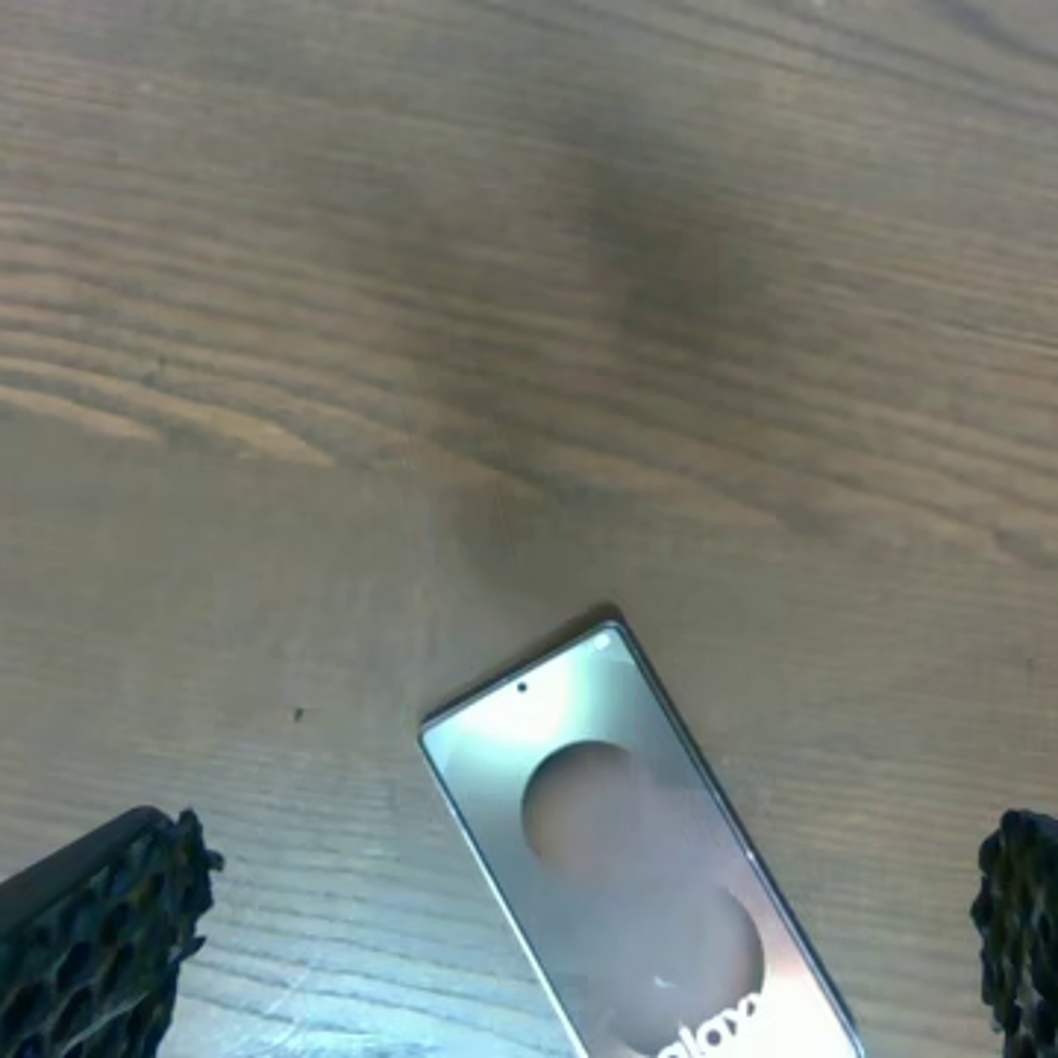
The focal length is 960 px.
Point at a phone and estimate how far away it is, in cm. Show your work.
Position in the image: (662, 938)
Edge pixels: (526, 949), (738, 828)
Size in the image = √((738 - 526)² + (949 - 828)²) = 244 px
Actual size ≈ 7.9 cm
Depth = focal length × actual size / size in the image = 960 × 7.9 / 244 = 31.1 cm
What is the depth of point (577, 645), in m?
0.32
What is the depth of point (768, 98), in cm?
38.2
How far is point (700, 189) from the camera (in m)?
0.37
